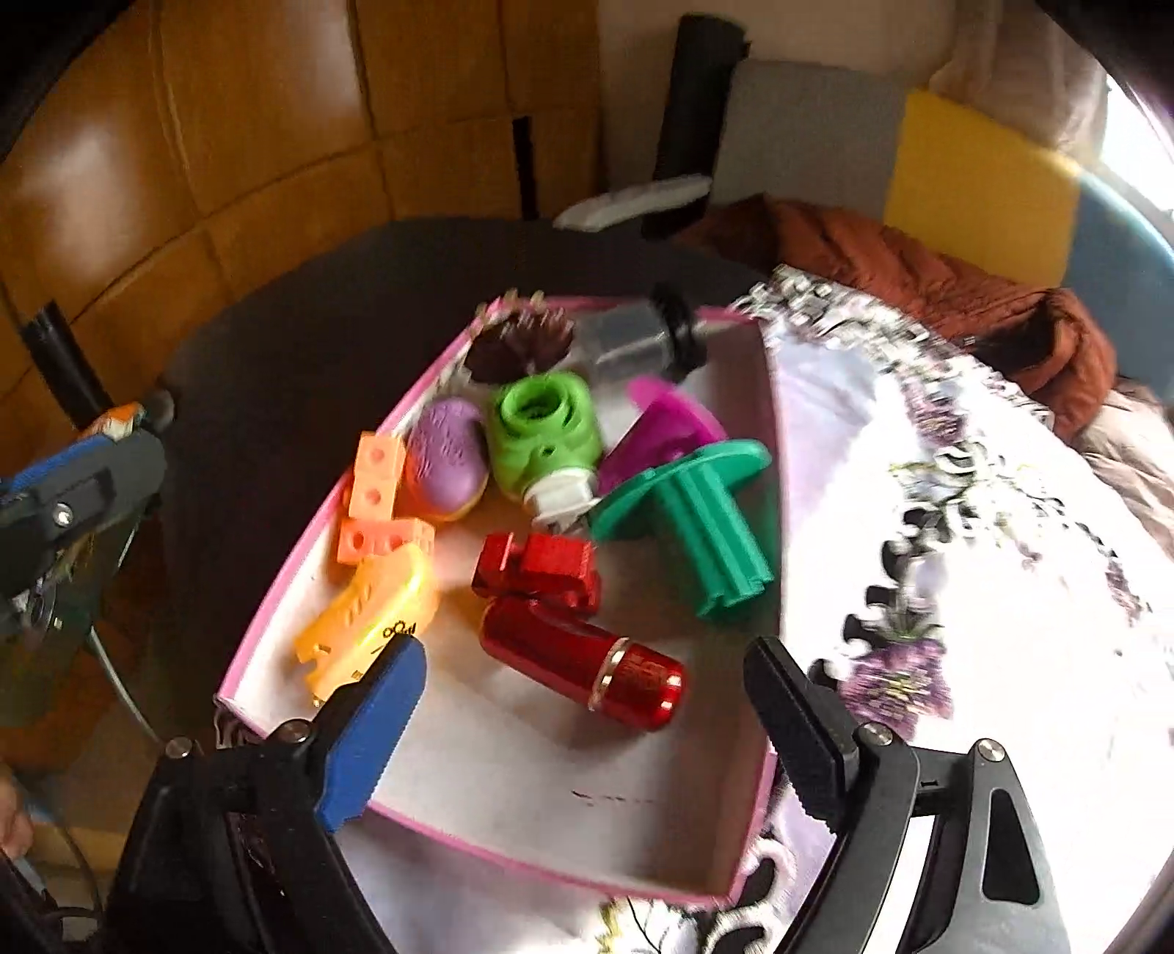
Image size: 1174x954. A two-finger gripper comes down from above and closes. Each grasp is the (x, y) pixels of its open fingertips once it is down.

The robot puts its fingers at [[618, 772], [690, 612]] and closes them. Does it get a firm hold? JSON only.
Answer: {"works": false, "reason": "blocked"}

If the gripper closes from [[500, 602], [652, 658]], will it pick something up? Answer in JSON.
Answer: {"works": false, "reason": "too_narrow"}

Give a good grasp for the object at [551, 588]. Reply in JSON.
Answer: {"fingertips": [[529, 701], [610, 567]]}

